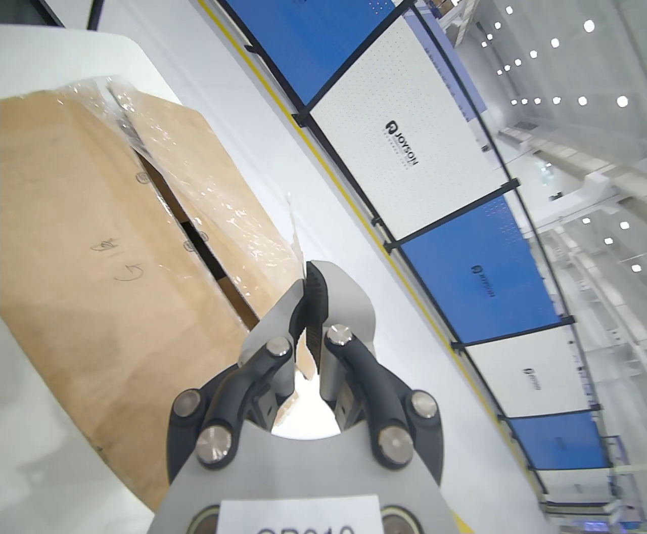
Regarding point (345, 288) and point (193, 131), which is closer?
point (345, 288)

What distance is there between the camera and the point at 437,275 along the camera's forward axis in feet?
8.386

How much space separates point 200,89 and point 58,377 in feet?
5.992

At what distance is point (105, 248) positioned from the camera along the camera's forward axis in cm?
16.3

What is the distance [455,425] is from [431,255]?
5.109ft

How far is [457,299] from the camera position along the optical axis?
102.47 inches

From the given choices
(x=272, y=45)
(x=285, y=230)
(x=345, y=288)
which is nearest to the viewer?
(x=345, y=288)

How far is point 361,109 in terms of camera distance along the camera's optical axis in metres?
2.045

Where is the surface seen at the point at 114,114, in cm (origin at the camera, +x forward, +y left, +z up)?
(19.5, 17.9, 13.1)

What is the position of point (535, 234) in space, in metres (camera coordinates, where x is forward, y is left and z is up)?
(2.029, -1.836, 0.267)

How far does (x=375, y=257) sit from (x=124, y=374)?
2.185 metres

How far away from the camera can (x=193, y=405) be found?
0.223 feet

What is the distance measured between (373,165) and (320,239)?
3.370ft

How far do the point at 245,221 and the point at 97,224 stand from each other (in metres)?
0.133

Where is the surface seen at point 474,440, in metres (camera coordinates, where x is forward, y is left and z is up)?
(2.294, -1.478, -1.693)

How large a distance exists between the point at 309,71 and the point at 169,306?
2509mm

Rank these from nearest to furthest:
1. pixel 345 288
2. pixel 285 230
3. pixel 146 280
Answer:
pixel 345 288 < pixel 146 280 < pixel 285 230

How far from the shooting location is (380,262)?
2.278m

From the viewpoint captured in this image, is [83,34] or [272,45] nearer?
[83,34]

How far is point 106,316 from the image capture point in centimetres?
15.3

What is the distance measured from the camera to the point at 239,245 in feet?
0.831

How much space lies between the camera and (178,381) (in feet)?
0.557

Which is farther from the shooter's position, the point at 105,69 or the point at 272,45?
the point at 272,45
